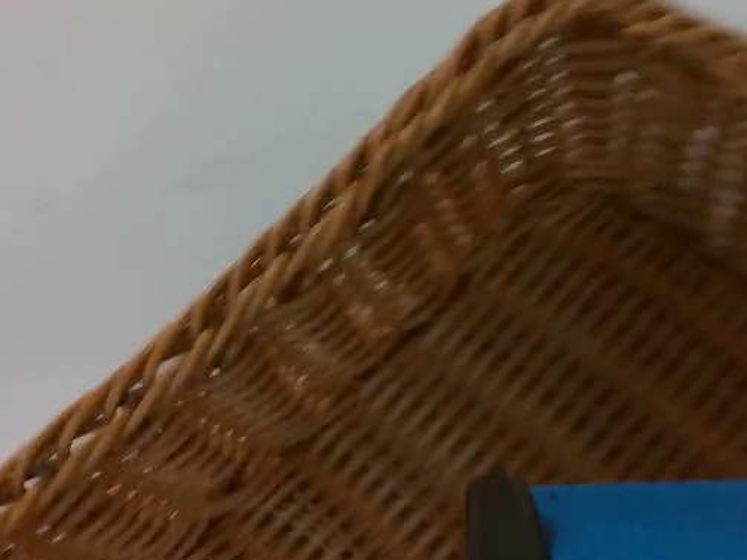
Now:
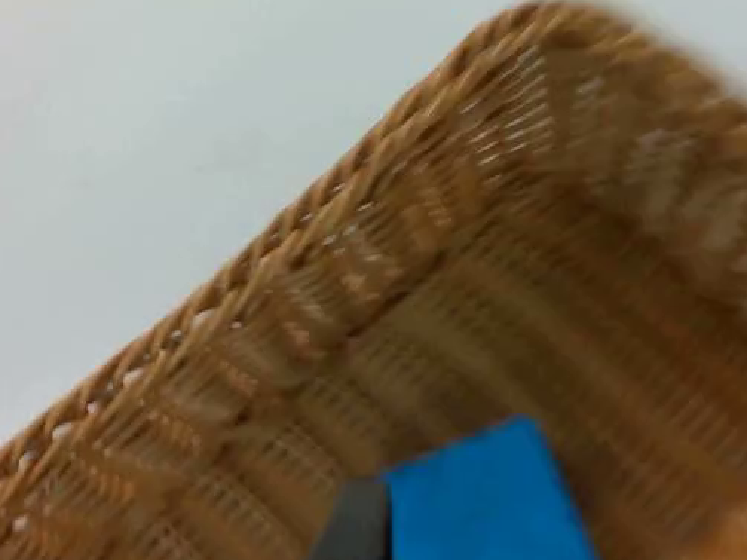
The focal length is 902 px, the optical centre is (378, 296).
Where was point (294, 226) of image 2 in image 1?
[281, 250]
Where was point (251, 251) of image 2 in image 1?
[228, 282]
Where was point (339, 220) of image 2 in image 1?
[335, 241]
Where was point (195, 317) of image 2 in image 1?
[160, 365]
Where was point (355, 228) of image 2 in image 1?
[357, 249]
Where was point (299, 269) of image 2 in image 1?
[289, 302]
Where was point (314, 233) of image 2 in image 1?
[305, 258]
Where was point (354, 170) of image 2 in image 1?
[350, 181]
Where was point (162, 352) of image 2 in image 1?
[119, 411]
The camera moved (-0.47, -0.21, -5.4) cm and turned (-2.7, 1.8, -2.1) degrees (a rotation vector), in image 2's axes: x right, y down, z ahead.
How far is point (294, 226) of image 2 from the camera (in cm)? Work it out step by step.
Same point in image 1: (281, 250)
Lens distortion: small
Without the rotation = (281, 250) rotated by (2.7, -1.8, 2.1) degrees = (254, 203)
Shift in x = 254 - 294 = -40 px
Pixels from centre = 254 - 378 = -124 px
Depth = (focal length × move right - pixels from centre × move ahead) / shift = (902 × (-0.47) - (-124) × (-5.4)) / (-40) = (-423.94 - 669.6) / (-40) = -1093.54 / (-40) = 27.3 cm
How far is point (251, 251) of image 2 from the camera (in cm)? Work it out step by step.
Same point in image 1: (228, 282)
Lens distortion: small
Without the rotation = (228, 282) rotated by (2.7, -1.8, 2.1) degrees = (200, 233)
Shift in x = 200 - 251 = -51 px
Pixels from centre = 200 - 378 = -178 px
Depth = (focal length × move right - pixels from centre × move ahead) / shift = (902 × (-0.47) - (-178) × (-5.4)) / (-51) = (-423.94 - 961.2) / (-51) = -1385.14 / (-51) = 27.2 cm
